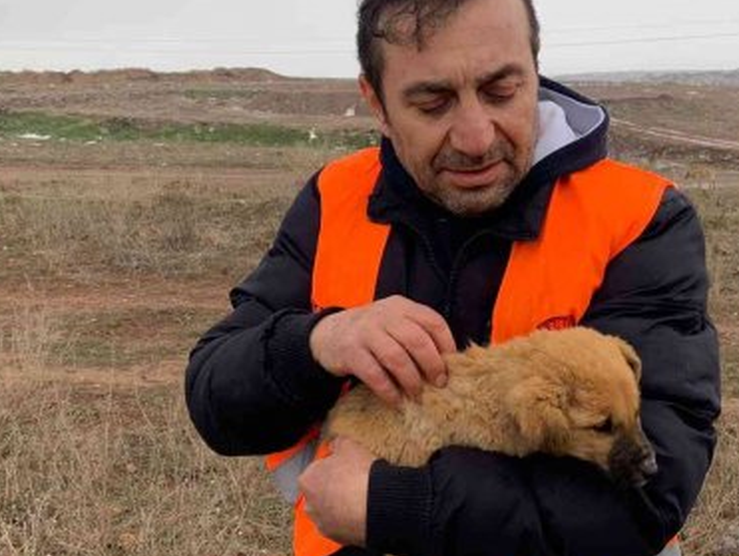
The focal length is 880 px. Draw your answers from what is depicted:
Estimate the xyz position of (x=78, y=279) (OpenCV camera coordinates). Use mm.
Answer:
(-4136, 21, 12746)

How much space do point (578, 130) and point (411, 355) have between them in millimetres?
758

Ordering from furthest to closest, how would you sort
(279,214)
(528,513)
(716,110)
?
(716,110)
(279,214)
(528,513)

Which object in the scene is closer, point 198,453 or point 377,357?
point 377,357

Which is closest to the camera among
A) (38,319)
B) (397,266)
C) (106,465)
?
(397,266)

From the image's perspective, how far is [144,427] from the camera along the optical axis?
23.6ft

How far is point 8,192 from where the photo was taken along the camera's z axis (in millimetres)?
18997

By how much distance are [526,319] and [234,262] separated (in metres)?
11.7

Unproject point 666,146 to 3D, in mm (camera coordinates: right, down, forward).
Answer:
(11907, -5276, 34419)

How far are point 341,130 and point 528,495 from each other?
36920 millimetres

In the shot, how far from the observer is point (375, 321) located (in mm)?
1930

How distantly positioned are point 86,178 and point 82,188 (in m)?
2.50

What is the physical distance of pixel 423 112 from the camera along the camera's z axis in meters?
2.09

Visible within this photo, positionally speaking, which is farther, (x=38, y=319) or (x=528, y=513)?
(x=38, y=319)

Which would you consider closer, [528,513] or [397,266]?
[528,513]

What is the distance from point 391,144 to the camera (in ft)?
7.45

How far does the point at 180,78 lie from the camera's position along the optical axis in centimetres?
7347

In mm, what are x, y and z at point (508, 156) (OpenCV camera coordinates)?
(338, -294, 2094)

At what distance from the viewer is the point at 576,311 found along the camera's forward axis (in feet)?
6.83

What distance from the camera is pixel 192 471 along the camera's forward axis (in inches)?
249

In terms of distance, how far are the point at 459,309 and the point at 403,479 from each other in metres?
0.49

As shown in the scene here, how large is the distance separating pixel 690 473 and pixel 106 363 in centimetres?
813

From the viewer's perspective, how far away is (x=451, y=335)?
6.56ft
